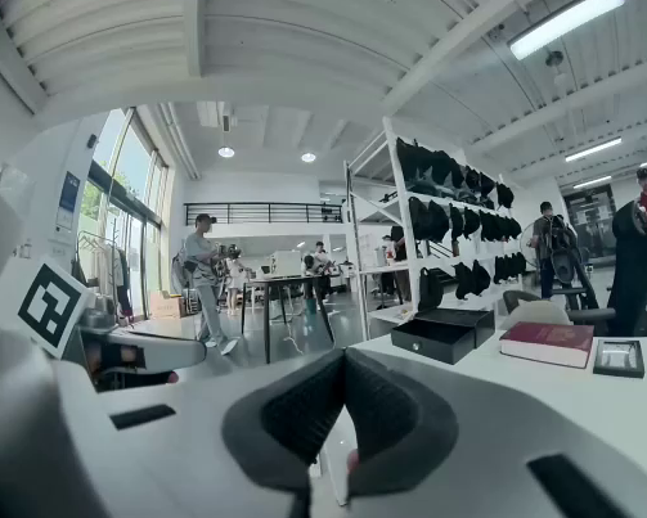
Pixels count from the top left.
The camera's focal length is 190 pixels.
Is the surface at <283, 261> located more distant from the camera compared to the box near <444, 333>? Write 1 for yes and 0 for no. 1
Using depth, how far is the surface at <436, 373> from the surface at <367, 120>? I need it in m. 2.38 m
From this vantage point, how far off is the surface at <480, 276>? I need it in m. 1.11 m
